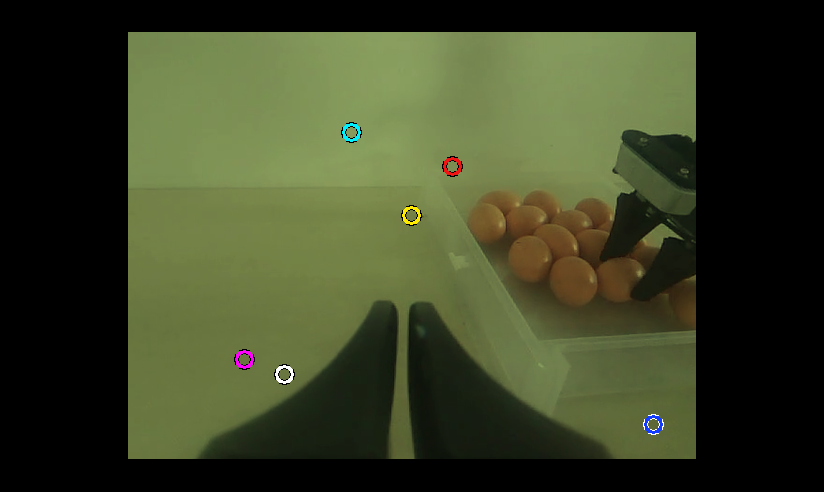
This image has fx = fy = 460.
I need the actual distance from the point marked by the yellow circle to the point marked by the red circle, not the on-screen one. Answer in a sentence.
The direct distance between the point marked by the yellow circle and the point marked by the red circle works out to 0.109 meters.
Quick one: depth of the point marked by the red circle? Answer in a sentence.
The camera is separated from the point marked by the red circle by 0.658 meters.
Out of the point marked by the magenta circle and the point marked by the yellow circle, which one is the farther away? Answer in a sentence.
Between the point marked by the yellow circle and the point marked by the magenta circle, the one that lies farther from the camera is the point marked by the yellow circle.
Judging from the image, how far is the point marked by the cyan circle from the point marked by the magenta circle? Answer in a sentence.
The distance of the point marked by the cyan circle from the point marked by the magenta circle is about 0.357 meters.
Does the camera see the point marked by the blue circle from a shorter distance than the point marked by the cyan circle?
yes
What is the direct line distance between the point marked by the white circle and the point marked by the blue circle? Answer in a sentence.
The distance separating the point marked by the white circle and the point marked by the blue circle is roughly 0.271 meters.
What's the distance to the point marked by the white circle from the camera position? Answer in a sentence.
The estimated depth of the point marked by the white circle from the camera is 0.365 meters.
